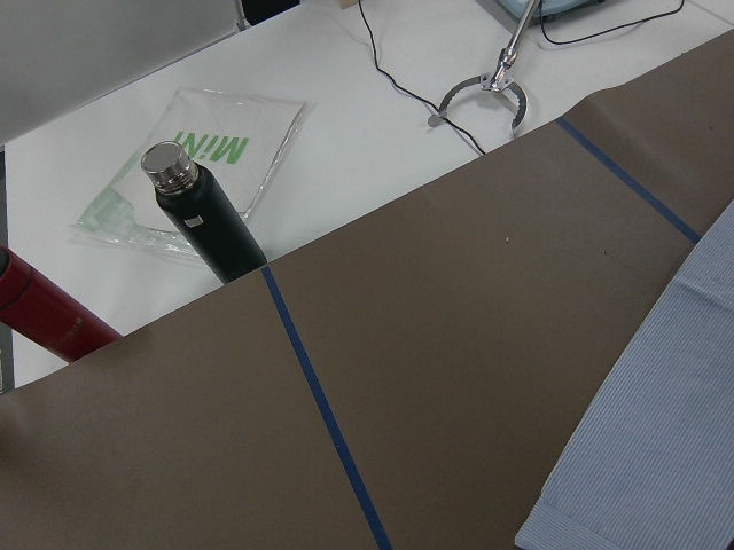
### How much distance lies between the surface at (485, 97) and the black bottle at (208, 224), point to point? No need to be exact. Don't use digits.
Fifty centimetres.

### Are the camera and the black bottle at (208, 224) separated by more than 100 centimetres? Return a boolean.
False

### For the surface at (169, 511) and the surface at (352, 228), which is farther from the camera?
The surface at (352, 228).

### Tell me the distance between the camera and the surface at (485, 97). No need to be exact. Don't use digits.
Eighty-five centimetres.

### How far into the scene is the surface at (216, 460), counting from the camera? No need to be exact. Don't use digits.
Fifty-one centimetres.

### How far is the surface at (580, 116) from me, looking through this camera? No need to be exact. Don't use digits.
Sixty-four centimetres.

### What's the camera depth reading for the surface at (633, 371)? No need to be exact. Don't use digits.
Forty-seven centimetres.

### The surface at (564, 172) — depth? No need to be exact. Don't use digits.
Sixty-one centimetres.

